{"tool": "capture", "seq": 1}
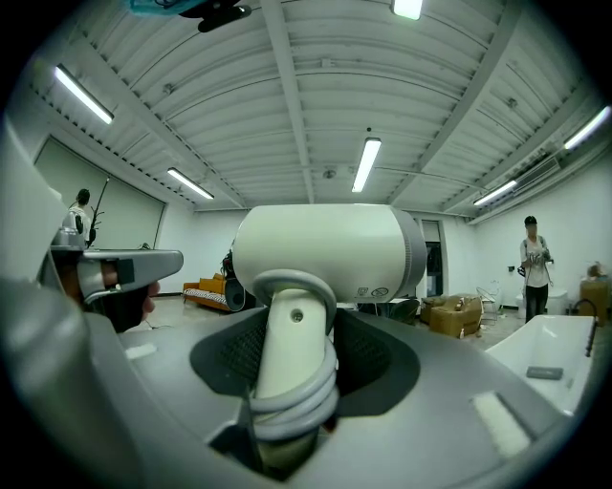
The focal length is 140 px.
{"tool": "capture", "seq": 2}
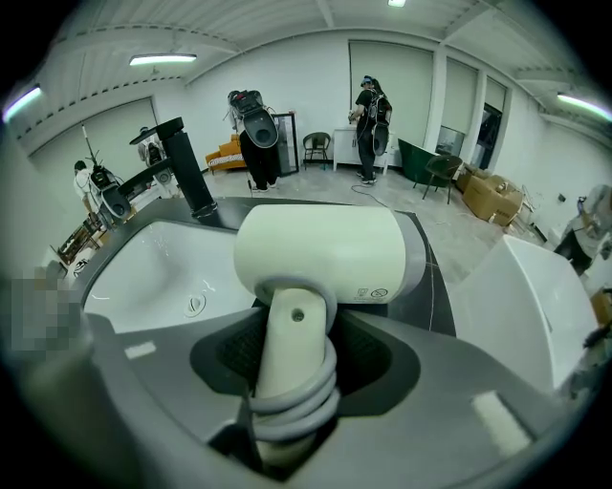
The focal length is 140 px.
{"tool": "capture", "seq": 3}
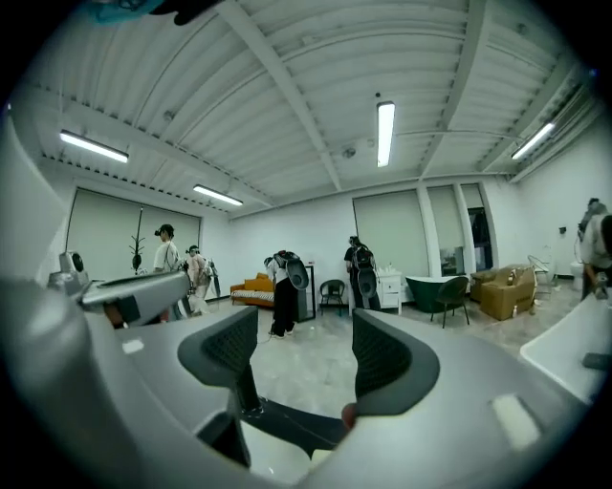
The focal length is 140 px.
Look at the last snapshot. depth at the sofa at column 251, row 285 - 4.09 m.
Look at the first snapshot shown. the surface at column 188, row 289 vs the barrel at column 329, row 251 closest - The barrel at column 329, row 251.
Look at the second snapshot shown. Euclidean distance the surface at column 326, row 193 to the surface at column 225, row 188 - 2.05 m.
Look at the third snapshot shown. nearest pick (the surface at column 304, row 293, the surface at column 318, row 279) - The surface at column 304, row 293.
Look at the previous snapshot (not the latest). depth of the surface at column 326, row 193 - 2.10 m.
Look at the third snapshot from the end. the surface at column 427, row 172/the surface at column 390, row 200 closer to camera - The surface at column 427, row 172.
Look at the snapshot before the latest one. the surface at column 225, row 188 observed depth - 2.62 m.
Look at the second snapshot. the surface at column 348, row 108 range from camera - 2.28 m.
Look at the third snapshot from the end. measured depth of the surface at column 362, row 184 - 2.37 m.
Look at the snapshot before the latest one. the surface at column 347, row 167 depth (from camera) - 2.93 m.
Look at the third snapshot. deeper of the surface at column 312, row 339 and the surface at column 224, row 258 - The surface at column 224, row 258.
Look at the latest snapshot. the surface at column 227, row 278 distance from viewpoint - 4.69 m.
